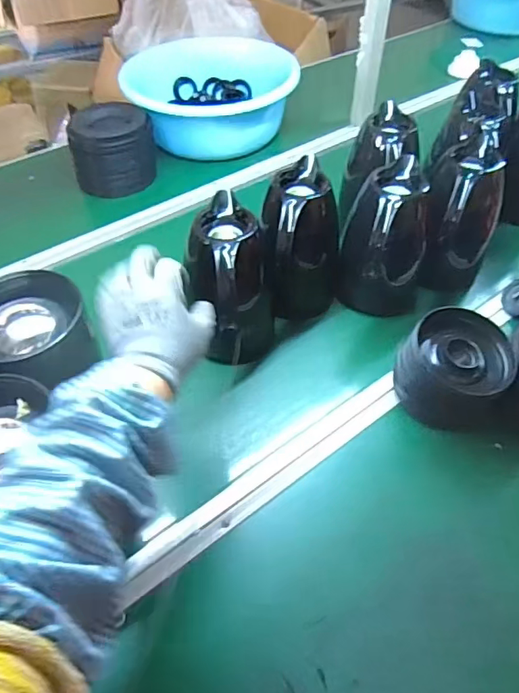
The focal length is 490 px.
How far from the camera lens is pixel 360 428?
642 millimetres

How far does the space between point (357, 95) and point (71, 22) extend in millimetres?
1792

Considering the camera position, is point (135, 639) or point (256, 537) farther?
point (256, 537)

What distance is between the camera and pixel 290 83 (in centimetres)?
102.5

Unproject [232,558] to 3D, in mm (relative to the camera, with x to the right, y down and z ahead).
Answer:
(-30, 230, 540)

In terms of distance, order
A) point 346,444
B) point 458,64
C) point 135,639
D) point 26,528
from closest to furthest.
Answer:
point 26,528, point 135,639, point 346,444, point 458,64

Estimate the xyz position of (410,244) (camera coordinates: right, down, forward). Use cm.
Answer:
(21.5, -14.5, 70.1)

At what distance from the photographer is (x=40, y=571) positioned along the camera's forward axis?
283 millimetres

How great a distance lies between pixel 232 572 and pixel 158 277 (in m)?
0.321

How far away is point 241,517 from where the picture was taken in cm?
56.7

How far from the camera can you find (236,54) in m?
1.182

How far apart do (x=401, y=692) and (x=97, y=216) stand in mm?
1024

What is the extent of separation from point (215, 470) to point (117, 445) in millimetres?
293

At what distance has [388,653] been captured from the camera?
48.0 cm

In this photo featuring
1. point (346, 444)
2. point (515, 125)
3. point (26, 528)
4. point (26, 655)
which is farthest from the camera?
point (515, 125)

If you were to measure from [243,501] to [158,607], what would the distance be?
140 millimetres

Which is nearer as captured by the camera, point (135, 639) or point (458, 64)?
point (135, 639)

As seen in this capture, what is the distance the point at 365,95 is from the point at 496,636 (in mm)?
1027

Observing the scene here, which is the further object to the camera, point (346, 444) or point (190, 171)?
point (190, 171)

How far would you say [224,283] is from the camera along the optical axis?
56.2 cm

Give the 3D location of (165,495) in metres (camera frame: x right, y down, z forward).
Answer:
(-0.114, 0.179, 0.599)

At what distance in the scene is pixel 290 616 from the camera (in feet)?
1.652

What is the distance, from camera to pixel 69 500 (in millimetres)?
310
